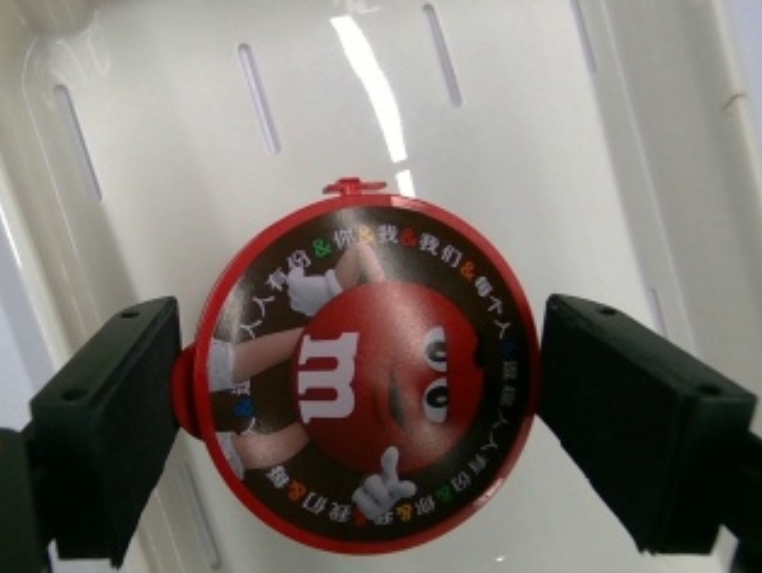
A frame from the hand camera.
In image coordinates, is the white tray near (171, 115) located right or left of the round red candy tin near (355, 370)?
left
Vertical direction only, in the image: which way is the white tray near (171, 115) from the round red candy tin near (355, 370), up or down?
up
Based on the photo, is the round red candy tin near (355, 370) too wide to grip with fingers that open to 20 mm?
yes
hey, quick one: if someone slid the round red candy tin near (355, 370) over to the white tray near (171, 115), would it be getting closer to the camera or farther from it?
farther
